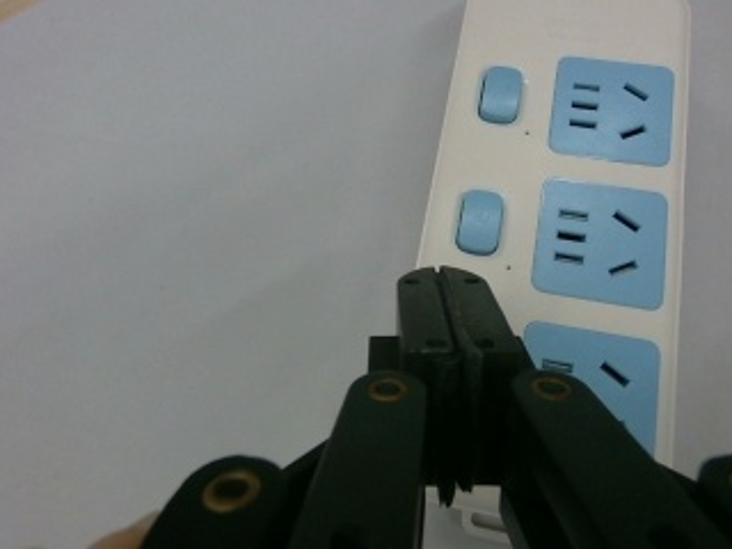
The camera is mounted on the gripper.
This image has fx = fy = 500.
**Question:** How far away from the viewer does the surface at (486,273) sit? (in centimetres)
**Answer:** around 13.4 centimetres

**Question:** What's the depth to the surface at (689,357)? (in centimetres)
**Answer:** around 14.8 centimetres

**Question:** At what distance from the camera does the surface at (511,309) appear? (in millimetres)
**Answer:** around 130 millimetres

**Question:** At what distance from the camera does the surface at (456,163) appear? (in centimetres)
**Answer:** around 14.4 centimetres

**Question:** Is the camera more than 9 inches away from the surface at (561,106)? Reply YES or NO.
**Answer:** NO

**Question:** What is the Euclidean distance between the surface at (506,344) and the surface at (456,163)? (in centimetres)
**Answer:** around 7.9 centimetres

